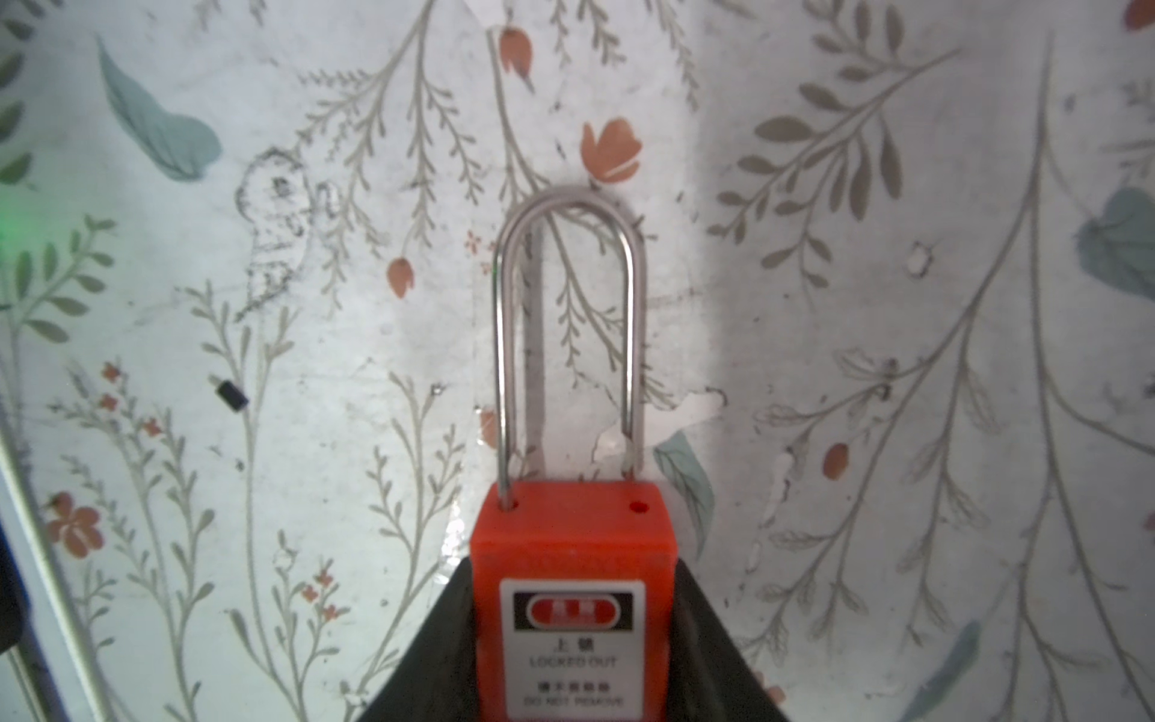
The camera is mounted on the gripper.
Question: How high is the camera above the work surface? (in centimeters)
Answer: About 8.7 centimetres.

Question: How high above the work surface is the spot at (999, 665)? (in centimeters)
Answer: About 0.0 centimetres.

